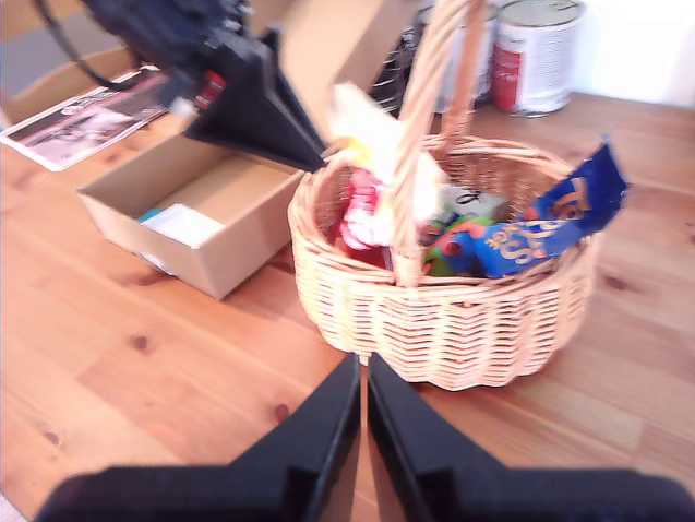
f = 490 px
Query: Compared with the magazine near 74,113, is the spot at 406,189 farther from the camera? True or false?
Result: False
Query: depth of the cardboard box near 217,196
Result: Around 60.6 cm.
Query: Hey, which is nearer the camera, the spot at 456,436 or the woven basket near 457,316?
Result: Looks like the spot at 456,436.
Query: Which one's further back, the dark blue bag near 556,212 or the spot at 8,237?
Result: The spot at 8,237 is further.
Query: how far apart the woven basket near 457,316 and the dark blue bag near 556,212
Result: It comes to 9.3 cm.
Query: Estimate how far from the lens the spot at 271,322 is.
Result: It's 44.9 cm away.
